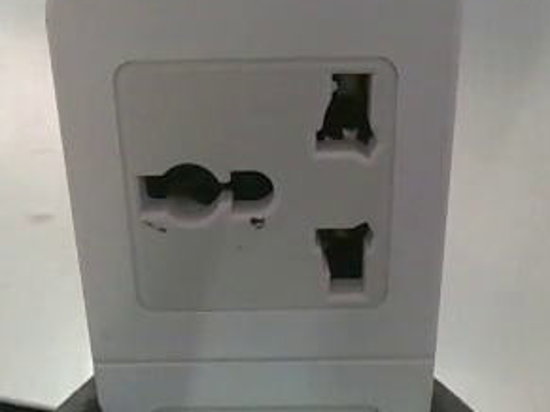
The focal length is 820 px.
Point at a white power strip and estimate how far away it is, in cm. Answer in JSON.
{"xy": [257, 36], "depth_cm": 9.3}
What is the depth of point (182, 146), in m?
0.098
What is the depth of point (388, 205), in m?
0.104
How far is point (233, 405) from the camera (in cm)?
11.8
